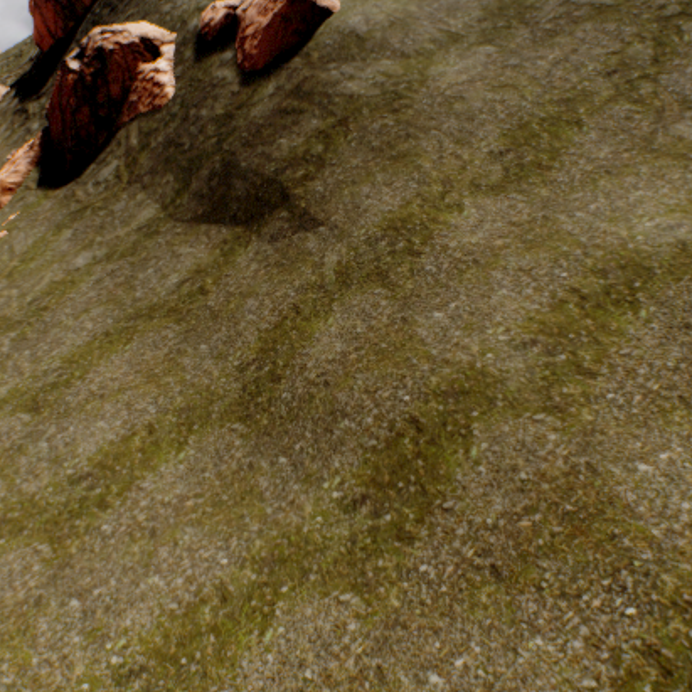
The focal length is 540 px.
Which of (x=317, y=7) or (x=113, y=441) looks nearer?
(x=113, y=441)

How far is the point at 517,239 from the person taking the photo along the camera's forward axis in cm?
856

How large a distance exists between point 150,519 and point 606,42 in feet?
40.7

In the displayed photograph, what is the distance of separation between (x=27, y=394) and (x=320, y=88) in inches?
354

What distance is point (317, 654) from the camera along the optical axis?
5668 millimetres

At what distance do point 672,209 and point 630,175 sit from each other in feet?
3.43

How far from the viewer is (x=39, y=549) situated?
24.2ft

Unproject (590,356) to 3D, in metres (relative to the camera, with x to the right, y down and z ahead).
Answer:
(3.10, 0.10, 7.02)

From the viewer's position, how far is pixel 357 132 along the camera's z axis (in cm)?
1102

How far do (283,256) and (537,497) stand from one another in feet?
20.3

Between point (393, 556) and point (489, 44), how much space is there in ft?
36.1

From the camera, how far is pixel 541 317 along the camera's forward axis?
7.55 m

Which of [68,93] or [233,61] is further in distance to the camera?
[68,93]

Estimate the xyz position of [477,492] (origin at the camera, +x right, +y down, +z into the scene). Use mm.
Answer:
(1467, 1620, 6273)

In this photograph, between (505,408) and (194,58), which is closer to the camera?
(505,408)

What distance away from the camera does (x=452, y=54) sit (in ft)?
38.5

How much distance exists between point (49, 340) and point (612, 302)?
10.5m

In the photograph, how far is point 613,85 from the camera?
1031 centimetres

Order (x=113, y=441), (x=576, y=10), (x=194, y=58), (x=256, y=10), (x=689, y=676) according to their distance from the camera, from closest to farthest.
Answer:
(x=689, y=676), (x=113, y=441), (x=576, y=10), (x=256, y=10), (x=194, y=58)

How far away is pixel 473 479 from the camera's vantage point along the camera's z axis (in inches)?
251

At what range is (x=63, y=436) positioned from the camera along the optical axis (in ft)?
29.2

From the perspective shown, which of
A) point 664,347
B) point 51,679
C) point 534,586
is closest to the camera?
point 534,586

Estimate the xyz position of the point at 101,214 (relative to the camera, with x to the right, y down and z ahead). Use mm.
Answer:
(-6738, -3656, 14364)
